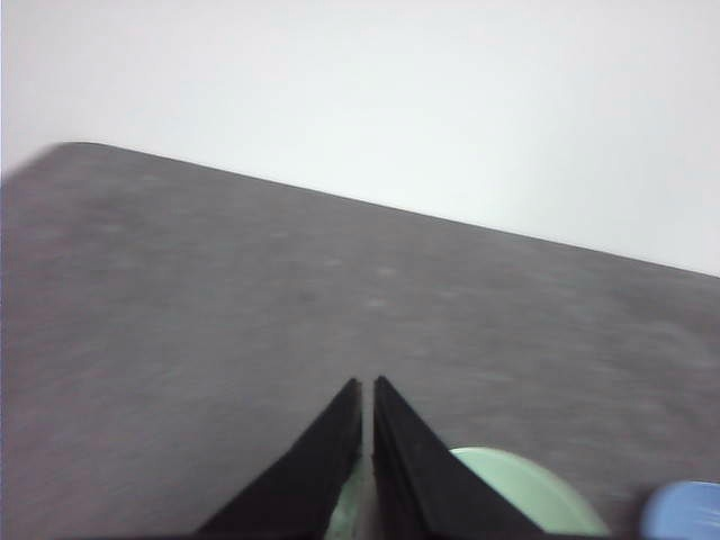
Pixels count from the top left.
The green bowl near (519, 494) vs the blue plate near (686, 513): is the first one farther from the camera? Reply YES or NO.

NO.

